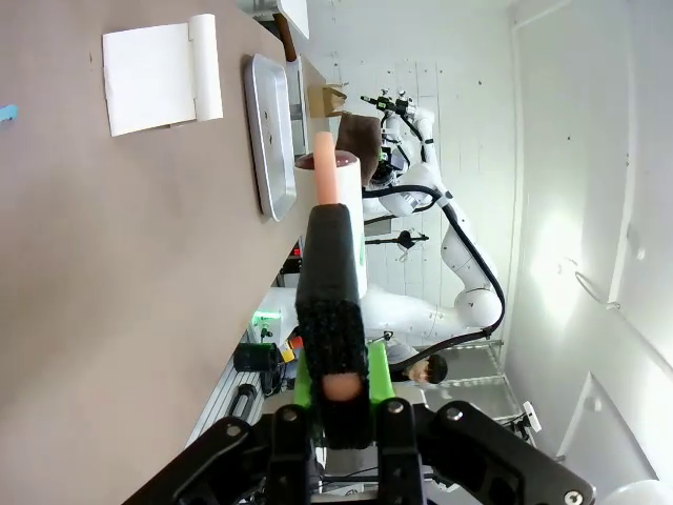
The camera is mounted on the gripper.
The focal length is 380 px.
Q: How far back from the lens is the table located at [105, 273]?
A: 293 mm.
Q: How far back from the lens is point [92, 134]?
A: 264 mm.
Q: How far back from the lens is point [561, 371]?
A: 2824 mm.
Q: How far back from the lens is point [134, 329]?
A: 332 mm.
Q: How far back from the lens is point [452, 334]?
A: 1065 mm.
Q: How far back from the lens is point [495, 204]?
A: 3837 mm.
